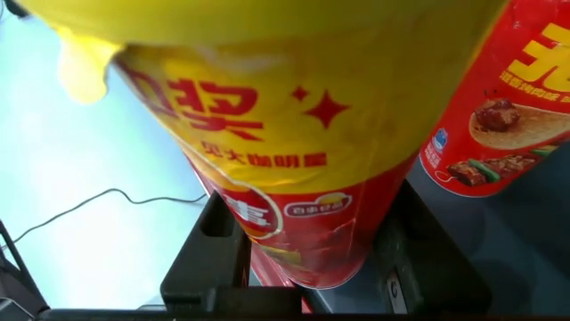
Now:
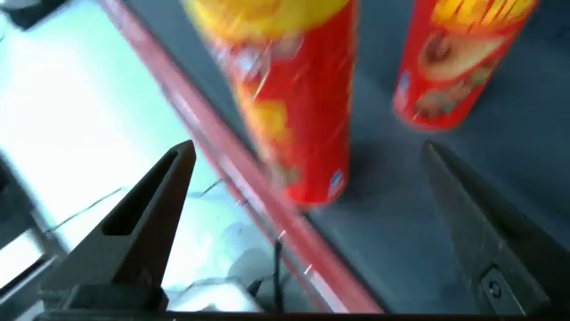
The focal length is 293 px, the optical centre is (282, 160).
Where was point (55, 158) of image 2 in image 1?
[40, 151]
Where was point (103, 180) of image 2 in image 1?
[89, 179]
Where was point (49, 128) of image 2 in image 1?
[35, 119]
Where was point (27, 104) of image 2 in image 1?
[14, 92]
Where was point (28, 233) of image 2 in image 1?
out of view
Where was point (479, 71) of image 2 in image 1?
[547, 146]
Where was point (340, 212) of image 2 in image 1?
[352, 299]
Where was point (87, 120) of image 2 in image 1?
[77, 114]
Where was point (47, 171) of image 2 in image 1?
[30, 165]
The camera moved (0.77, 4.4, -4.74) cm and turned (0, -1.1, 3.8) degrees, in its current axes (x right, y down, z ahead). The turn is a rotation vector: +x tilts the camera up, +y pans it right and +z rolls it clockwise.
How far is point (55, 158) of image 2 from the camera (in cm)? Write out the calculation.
Same point in image 1: (40, 151)
Lens distortion: small
Corrected for the turn = (40, 151) rotated by (0, 1.1, -3.8) degrees = (49, 167)
Parallax in y = 167 - 158 = 9 px, too small to triangulate
Estimated depth ≈ 148.2 cm
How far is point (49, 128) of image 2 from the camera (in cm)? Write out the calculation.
Same point in image 1: (35, 119)
Lens distortion: small
Corrected for the turn = (35, 119) rotated by (0, 1.1, -3.8) degrees = (42, 136)
Parallax in y = 136 - 128 = 8 px, too small to triangulate
Estimated depth ≈ 158.7 cm
